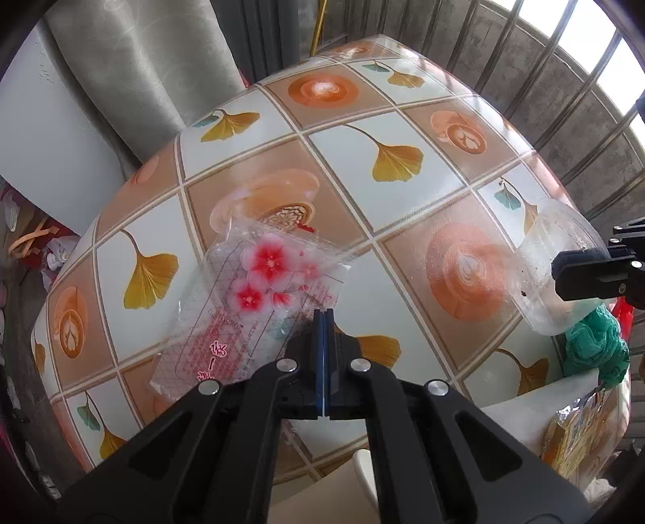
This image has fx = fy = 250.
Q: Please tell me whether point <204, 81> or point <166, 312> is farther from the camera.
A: point <204, 81>
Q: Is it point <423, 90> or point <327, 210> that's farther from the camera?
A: point <423, 90>
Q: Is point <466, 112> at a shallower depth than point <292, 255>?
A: no
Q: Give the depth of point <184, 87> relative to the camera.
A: around 370 millimeters
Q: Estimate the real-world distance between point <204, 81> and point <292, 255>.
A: around 504 millimeters
